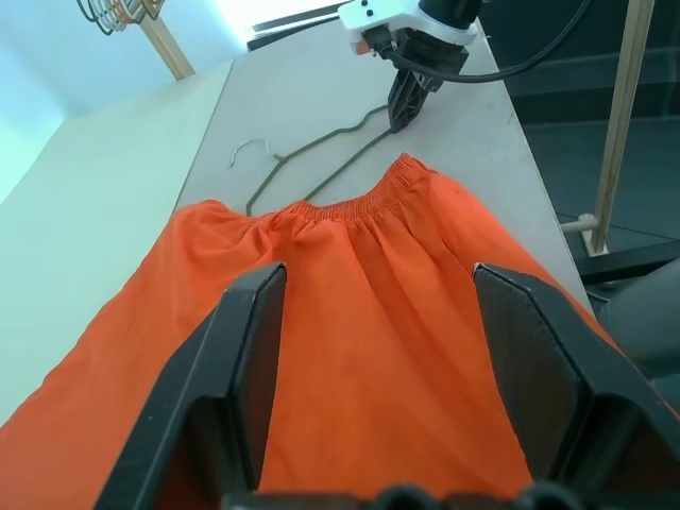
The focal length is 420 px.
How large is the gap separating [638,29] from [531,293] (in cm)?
74.2

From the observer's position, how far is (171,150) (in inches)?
23.63

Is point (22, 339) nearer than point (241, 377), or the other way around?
point (241, 377)

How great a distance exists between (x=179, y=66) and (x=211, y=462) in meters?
0.860

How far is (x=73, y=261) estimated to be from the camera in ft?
1.665

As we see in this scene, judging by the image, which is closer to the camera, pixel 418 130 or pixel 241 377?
pixel 241 377

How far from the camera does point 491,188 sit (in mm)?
343

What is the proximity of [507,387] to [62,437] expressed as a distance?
0.345 meters

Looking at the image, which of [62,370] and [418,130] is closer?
[62,370]

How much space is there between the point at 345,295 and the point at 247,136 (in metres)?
0.343

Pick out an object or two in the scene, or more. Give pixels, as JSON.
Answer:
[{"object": "wire hanger", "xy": [320, 165]}]

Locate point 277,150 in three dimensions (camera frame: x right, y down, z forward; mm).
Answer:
(-71, -123, 499)

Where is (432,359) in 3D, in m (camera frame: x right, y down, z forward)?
(0.055, 0.061, 0.243)

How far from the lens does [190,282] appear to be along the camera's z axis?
0.328m

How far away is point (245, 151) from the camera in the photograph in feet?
1.718

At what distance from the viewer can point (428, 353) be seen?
24.6 centimetres

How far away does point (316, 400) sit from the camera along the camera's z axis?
260mm

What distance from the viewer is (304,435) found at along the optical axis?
252 mm
